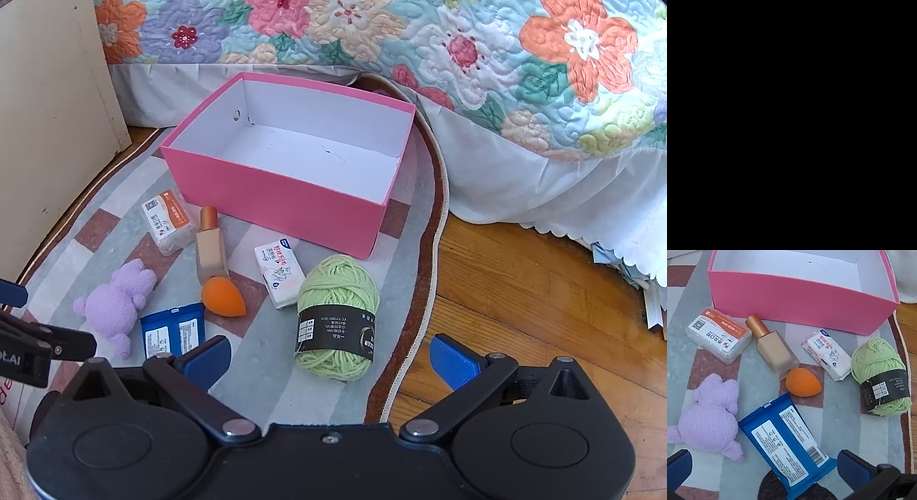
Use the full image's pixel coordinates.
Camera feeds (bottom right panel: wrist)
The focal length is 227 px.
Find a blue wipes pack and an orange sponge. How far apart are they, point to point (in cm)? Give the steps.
Blue wipes pack: at (786, 443), depth: about 29.1 cm
Orange sponge: at (803, 382), depth: about 30.8 cm
Difference across the image: about 8.3 cm
Depth difference = 30.8 - 29.1 = 1.7 cm
Straight-line distance = sqrt(difference across the image^2 + depth difference^2) = sqrt(8.3^2 + 1.7^2) = 8.5 cm
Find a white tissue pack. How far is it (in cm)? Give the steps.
Location: (827, 355)
Edges: (811, 336), (848, 374)
Size in the image = sqrt((848 - 811)^2 + (374 - 336)^2) = 53 px
Physical size: about 8.3 cm
Depth = focal length * physical size / size in the image = 227 * 8.3 / 53 = 35.5 cm
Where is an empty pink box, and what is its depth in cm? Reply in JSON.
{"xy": [800, 300], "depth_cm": 30.7}
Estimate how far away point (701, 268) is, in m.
0.402
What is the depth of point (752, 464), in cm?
29.7
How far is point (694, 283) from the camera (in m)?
0.387
